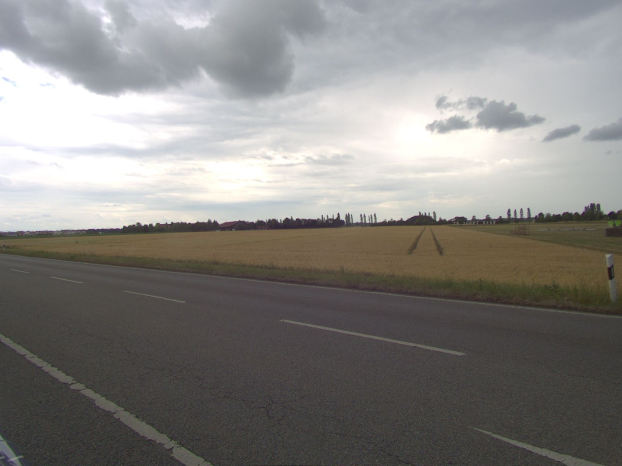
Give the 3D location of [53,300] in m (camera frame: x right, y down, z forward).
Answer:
(-6.11, 1.56, 8.93)

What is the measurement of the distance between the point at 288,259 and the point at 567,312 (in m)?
15.1

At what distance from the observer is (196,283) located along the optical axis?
12301 mm

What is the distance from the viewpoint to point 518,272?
47.2 feet

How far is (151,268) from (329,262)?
27.6ft

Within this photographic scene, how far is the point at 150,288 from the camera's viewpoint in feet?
36.4

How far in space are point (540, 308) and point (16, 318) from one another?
9.86 m

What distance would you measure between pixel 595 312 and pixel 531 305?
1.02 metres

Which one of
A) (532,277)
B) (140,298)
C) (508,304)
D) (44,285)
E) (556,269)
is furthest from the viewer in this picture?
(556,269)

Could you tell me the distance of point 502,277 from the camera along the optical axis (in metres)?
13.2

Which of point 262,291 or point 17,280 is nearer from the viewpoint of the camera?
point 262,291

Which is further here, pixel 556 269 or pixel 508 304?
pixel 556 269

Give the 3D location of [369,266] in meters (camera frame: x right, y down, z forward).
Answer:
(2.44, 1.37, 16.42)

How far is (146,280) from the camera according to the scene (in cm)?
1300

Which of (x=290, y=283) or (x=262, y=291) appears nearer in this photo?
(x=262, y=291)

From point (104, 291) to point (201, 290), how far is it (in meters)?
2.62

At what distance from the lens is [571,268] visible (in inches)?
584

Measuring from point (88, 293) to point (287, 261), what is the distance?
1129 cm

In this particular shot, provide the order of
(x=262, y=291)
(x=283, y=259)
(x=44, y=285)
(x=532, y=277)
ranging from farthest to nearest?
(x=283, y=259)
(x=532, y=277)
(x=44, y=285)
(x=262, y=291)

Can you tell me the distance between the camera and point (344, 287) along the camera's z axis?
10.8 m

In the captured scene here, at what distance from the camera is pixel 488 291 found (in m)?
9.12

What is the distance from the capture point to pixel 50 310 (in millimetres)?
7660

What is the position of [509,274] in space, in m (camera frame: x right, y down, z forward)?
(6.77, 1.39, 13.63)
